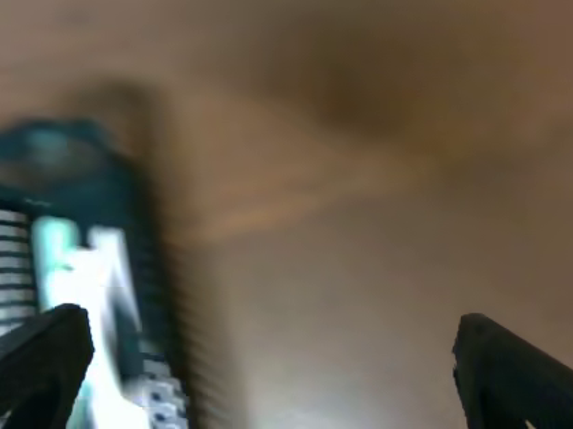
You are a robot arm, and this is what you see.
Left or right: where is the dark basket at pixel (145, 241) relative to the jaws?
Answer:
Left
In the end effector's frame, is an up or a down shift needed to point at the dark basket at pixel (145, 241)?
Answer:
Down
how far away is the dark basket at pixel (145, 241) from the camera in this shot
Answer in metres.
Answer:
0.337 m
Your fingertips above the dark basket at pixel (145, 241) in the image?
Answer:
No
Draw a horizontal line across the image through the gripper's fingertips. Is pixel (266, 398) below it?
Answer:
Yes
